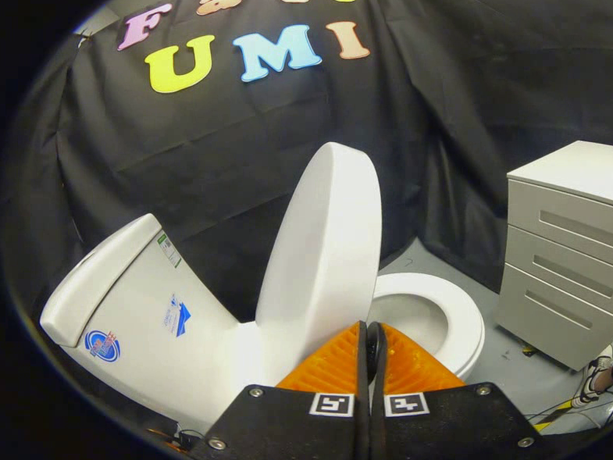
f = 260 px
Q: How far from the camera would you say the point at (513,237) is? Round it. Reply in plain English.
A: That's 16 inches.
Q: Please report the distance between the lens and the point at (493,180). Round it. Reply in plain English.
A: 32 inches or so.
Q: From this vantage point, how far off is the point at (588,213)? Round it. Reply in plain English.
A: I'd say 8 inches.
